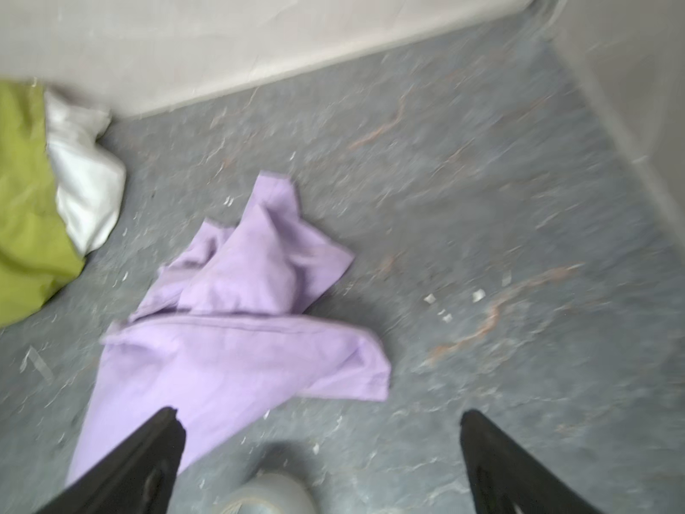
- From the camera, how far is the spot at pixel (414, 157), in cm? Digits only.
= 37.7
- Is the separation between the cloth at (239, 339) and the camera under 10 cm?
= no
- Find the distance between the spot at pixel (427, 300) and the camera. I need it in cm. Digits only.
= 31.1
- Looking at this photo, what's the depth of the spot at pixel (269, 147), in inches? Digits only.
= 16.5
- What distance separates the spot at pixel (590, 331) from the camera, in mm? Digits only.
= 281
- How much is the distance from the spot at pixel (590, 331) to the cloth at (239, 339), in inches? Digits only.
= 12.5
